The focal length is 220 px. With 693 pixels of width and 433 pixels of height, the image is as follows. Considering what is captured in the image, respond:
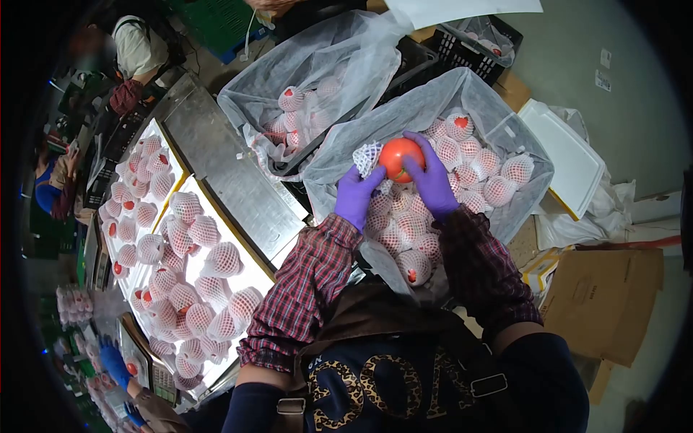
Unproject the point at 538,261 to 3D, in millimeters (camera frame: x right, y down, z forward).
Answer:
(1317, 300, 1237)

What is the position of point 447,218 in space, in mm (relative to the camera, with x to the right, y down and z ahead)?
(135, -4, 330)

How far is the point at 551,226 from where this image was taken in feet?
3.697

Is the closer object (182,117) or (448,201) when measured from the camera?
(448,201)

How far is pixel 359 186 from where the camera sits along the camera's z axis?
33.8 centimetres

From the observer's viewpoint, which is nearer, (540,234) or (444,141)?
(444,141)

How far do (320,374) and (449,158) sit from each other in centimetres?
58.4

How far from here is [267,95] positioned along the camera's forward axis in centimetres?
55.0

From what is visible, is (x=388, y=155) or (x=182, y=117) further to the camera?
(x=182, y=117)

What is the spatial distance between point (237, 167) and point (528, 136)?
76.2 centimetres

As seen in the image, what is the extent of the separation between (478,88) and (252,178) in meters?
0.627

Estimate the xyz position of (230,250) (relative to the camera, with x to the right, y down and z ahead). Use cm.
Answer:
(-29.5, 6.8, 43.6)

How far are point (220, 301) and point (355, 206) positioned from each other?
398 mm

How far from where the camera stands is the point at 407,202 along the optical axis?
55.3cm

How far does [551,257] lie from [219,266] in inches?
71.64

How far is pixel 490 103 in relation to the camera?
419mm

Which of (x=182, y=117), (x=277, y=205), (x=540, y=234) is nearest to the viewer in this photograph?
(x=277, y=205)

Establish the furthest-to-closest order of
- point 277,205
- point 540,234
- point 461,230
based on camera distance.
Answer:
point 540,234, point 277,205, point 461,230

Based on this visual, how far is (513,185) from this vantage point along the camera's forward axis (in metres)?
0.428

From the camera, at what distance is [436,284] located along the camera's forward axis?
0.396 m

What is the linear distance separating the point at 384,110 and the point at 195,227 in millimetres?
491

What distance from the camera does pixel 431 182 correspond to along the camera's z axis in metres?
0.324

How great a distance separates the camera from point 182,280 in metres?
0.462
